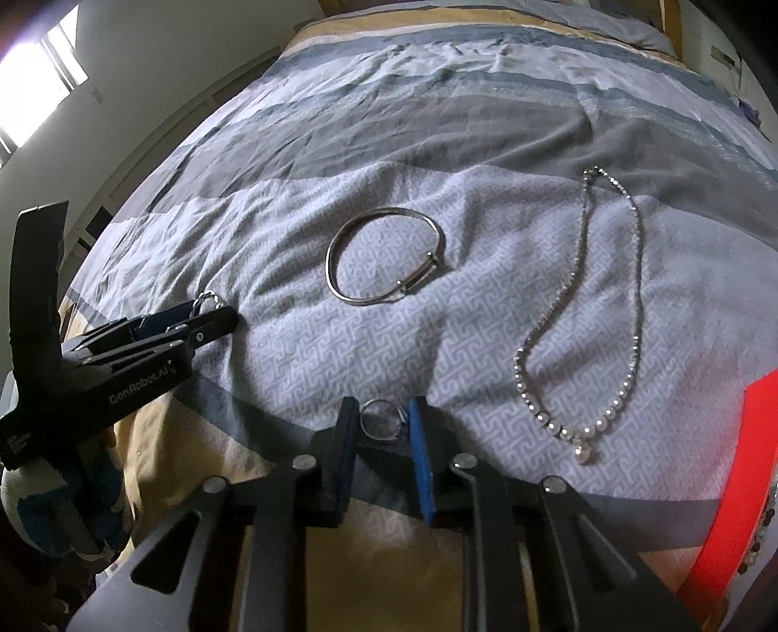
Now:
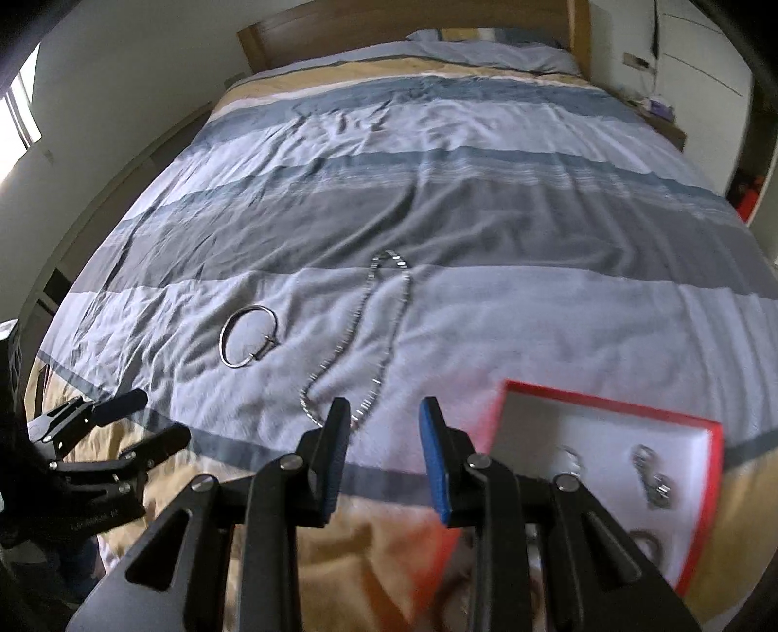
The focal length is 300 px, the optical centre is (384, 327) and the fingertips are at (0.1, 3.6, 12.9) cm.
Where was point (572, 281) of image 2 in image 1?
[770, 261]
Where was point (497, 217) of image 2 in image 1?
[692, 167]
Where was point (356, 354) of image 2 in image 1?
[593, 301]
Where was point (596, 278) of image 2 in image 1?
out of view
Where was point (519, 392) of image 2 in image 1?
out of view
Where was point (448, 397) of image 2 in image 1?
[709, 386]
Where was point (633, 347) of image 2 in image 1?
out of view
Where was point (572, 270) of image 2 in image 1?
[771, 249]
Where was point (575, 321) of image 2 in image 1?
out of view
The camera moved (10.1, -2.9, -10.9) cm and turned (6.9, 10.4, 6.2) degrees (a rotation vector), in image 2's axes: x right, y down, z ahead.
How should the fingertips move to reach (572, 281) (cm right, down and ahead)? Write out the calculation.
In image 1: (770, 261)
Lens distortion: too large to triangulate
Depth by eye ≈ 23.2 cm
Right of the camera ≈ 17.1 cm
Down from the camera ≈ -4.1 cm
Offset = (right, down, depth) - fingertips = (17.1, -4.1, 23.2) - (0.1, 3.6, 12.9) = (17.0, -7.7, 10.3) cm
Between the fingers? no
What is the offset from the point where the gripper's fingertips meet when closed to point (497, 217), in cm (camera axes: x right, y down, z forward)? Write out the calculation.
In image 1: (692, 167)
Lens distortion: too large to triangulate
Depth by eye ≈ 29.3 cm
Right of the camera ≈ 12.3 cm
Down from the camera ≈ -11.9 cm
Offset = (right, down, depth) - fingertips = (12.3, -11.9, 29.3) - (0.1, 3.6, 12.9) = (12.2, -15.5, 16.4) cm
Between the fingers? no
